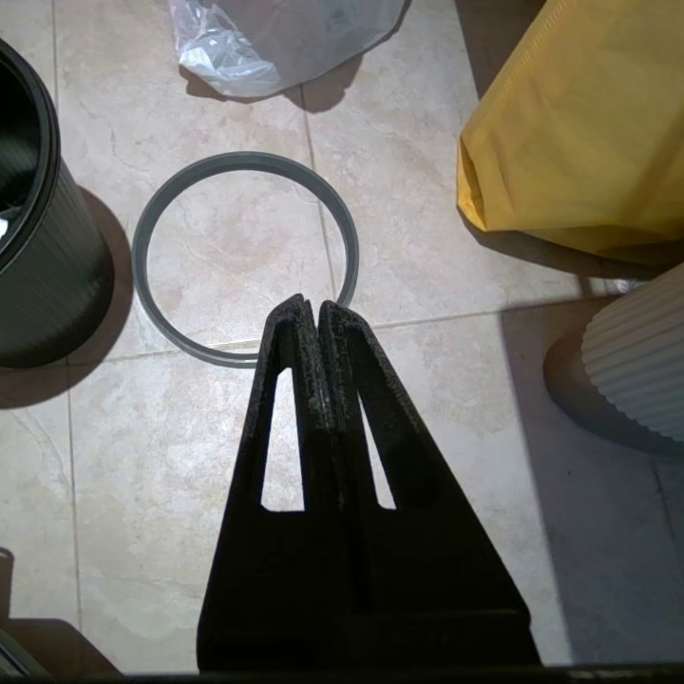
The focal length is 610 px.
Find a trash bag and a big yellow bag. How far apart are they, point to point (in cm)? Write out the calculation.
Trash bag: pixel (257, 46), depth: about 70.5 cm
Big yellow bag: pixel (675, 110), depth: about 43.5 cm
Gap in the image plane: about 35.6 cm
Depth gap = 70.5 - 43.5 = 27.0 cm
Straight-line distance = sqrt(gap in the image plane^2 + depth gap^2) = sqrt(35.6^2 + 27.0^2) = 44.7 cm
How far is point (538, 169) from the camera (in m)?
0.566
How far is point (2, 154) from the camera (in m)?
0.615
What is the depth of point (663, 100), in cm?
43.2
